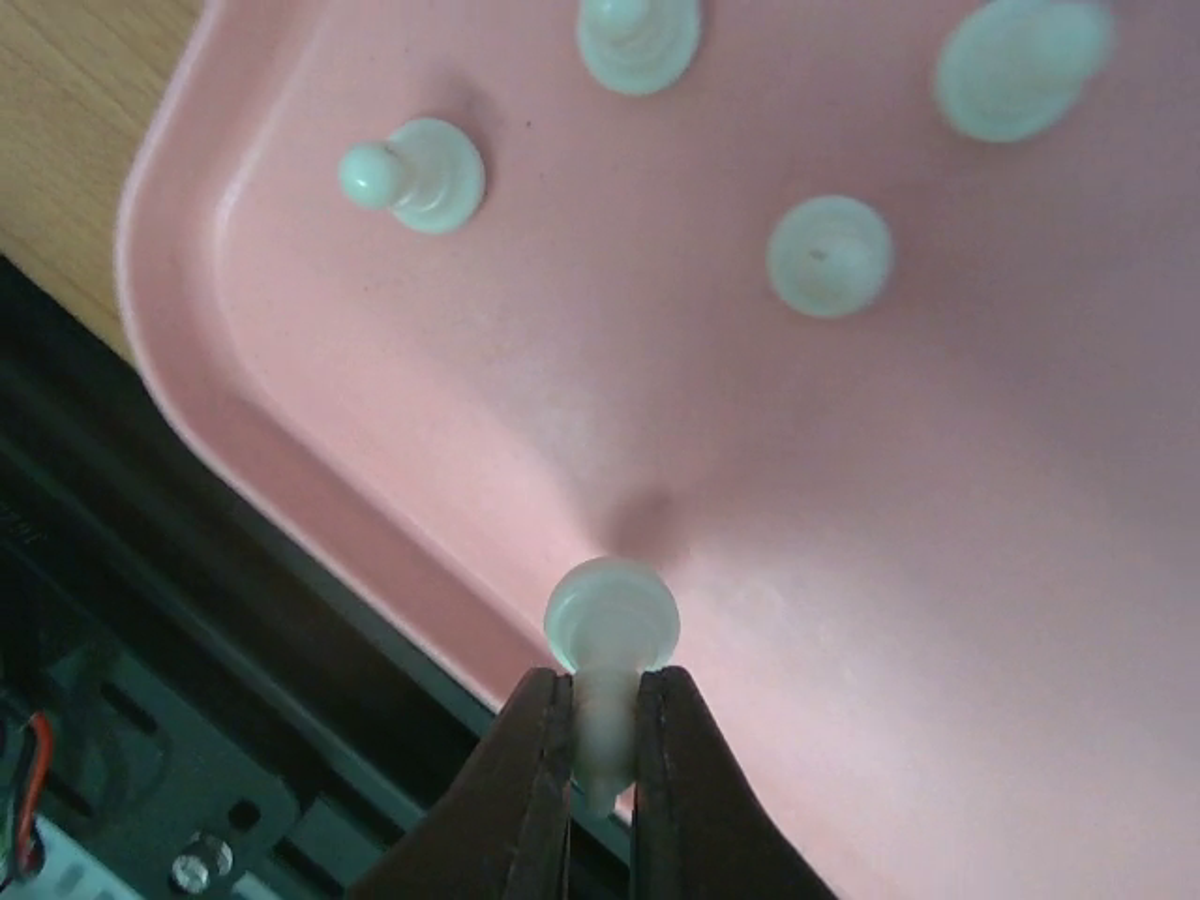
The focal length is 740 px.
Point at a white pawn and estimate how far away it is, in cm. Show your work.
Position in the image: (422, 173)
Endpoints: (396, 214), (437, 120)
Apparent size = sqrt((437 - 396)**2 + (214 - 120)**2) = 103 px
True size ~ 1.5 cm
Distance = focal length * true size / apparent size = 740 * 1.5 / 103 = 10.8 cm
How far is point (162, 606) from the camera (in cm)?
15.9
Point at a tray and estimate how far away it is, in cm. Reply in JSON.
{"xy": [914, 510], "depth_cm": 10.9}
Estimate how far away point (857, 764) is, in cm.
12.6
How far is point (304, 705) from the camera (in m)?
0.161
